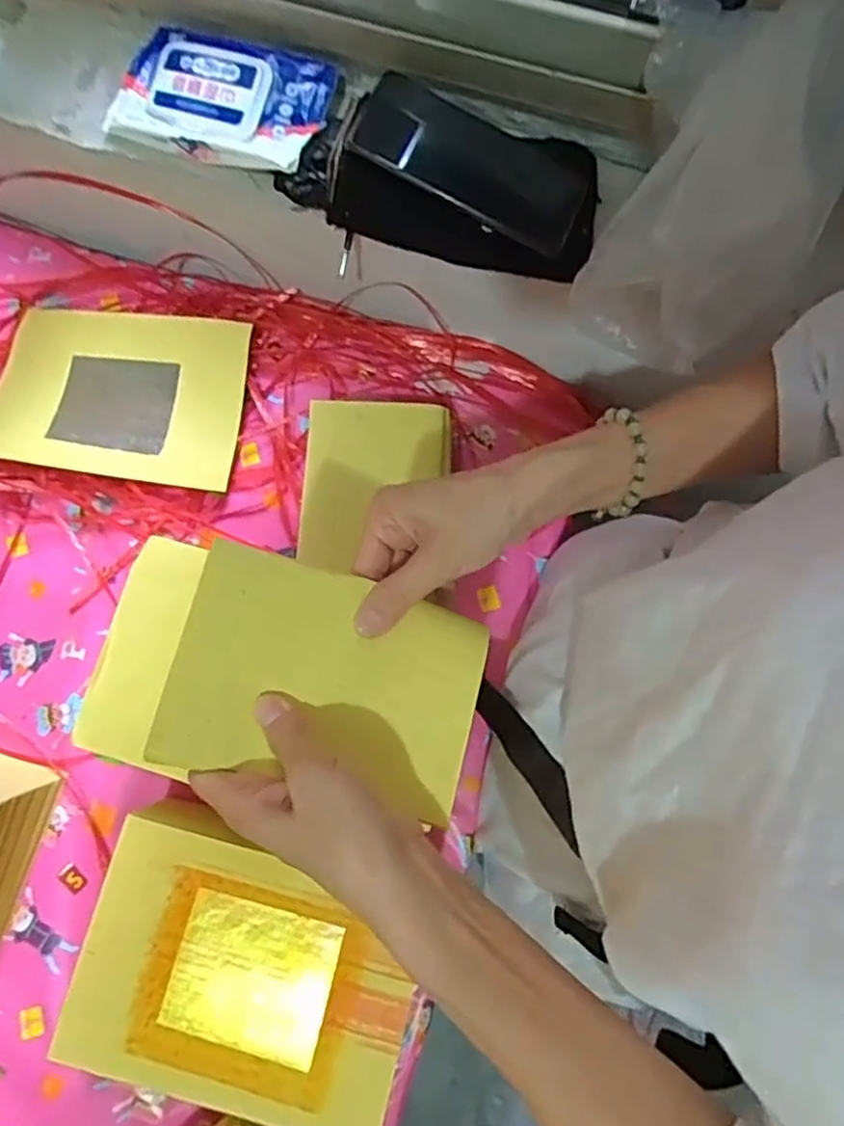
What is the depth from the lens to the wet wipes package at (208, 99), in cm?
51.4
